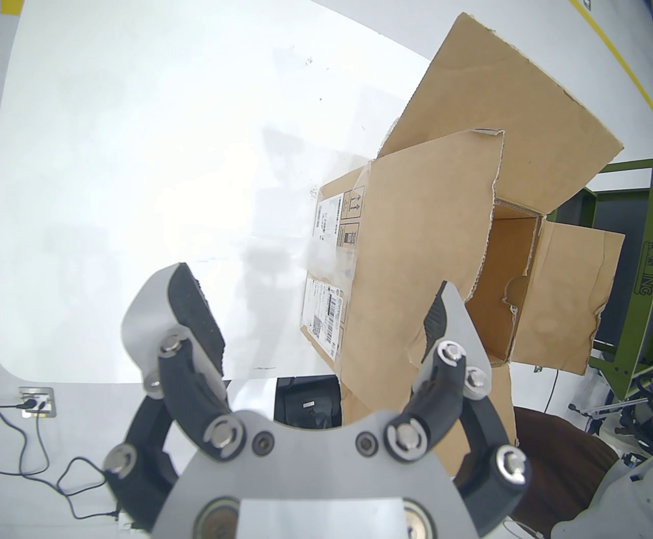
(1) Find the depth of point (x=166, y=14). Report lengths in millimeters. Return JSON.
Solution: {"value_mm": 283}
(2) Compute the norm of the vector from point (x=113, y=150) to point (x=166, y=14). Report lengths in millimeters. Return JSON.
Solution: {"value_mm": 191}
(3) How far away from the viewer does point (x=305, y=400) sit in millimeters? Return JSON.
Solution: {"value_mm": 842}
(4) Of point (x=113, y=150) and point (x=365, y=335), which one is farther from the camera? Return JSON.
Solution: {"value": "point (x=113, y=150)"}
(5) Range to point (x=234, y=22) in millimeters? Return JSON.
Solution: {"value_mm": 312}
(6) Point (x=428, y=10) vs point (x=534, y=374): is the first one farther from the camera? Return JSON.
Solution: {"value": false}
